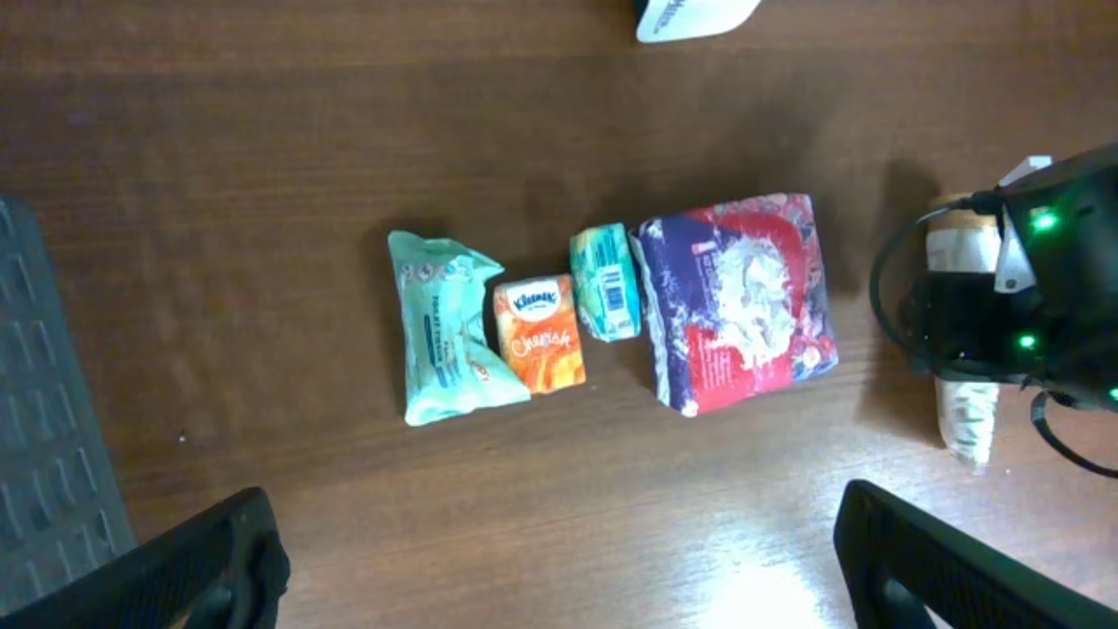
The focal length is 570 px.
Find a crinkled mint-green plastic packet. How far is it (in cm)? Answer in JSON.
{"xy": [463, 381], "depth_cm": 35.7}
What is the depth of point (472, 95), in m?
0.394
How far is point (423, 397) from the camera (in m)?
0.363
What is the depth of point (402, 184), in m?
0.386
